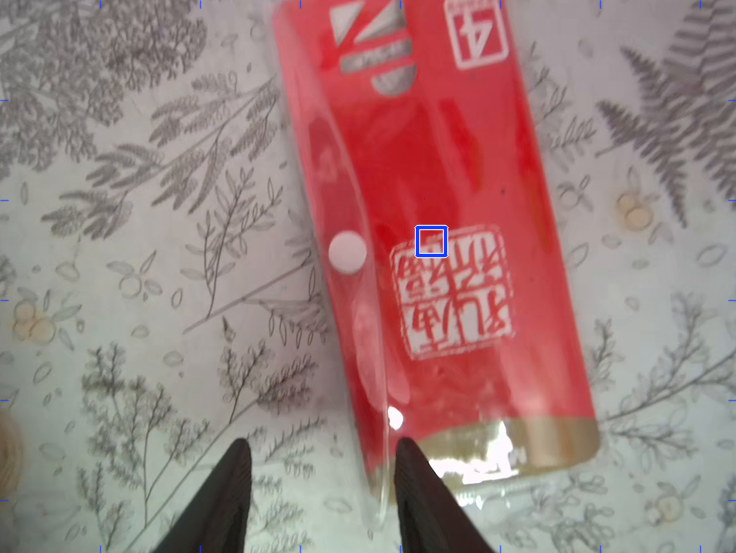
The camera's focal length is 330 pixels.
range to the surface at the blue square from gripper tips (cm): 7.2
